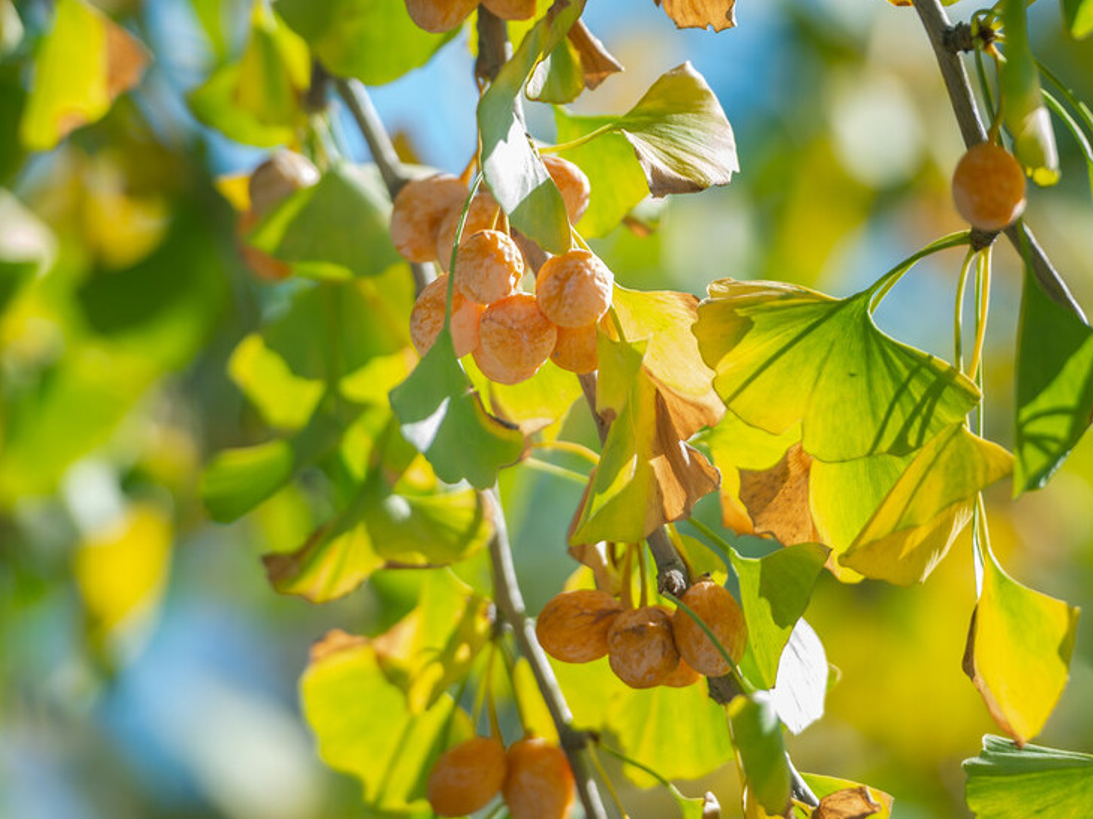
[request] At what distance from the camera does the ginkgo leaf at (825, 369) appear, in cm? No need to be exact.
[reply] Approximately 40 cm.
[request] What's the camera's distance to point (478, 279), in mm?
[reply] Approximately 386 mm.
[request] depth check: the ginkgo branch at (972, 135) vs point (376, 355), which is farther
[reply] Point (376, 355).
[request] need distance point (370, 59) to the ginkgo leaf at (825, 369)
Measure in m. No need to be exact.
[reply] Approximately 0.16 m.
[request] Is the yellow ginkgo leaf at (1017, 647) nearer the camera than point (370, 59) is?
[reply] Yes.
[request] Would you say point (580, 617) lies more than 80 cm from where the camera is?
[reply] No.
